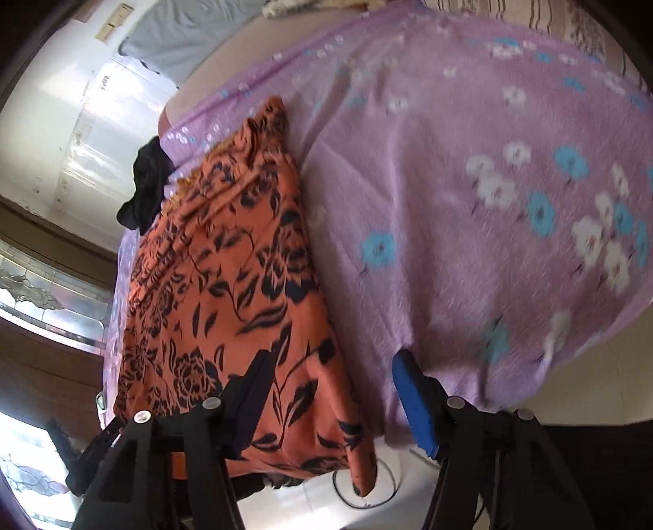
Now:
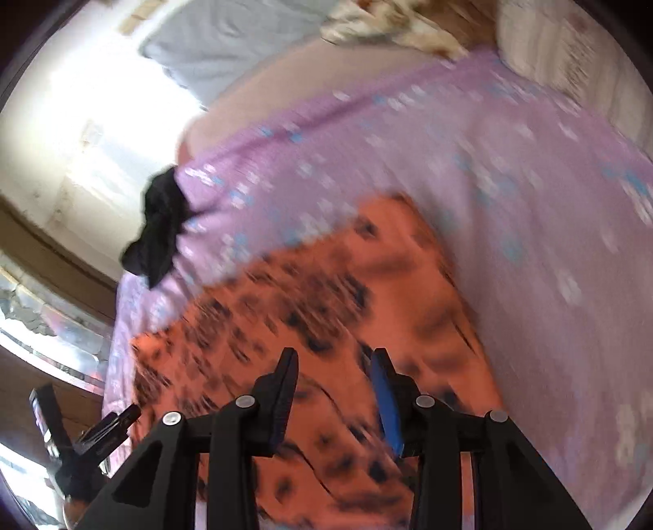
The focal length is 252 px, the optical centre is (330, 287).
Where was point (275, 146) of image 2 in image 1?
[231, 102]
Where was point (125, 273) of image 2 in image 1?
[123, 233]
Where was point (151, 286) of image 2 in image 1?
[143, 234]
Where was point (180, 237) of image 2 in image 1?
[165, 187]
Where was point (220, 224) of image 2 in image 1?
[193, 166]
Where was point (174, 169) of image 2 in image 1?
[158, 137]
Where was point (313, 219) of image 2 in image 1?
hidden
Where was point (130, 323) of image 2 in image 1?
[127, 271]
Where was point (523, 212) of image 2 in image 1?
[372, 82]
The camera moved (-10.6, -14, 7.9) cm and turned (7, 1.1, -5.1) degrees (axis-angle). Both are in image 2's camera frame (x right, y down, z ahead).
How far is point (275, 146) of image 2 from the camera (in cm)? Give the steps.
In image 1: (231, 102)
Lens distortion: too large to triangulate
Estimated depth ≈ 45.3 cm
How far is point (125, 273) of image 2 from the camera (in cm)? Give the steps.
In image 1: (123, 233)
Lens distortion: too large to triangulate
Estimated depth ≈ 69.5 cm
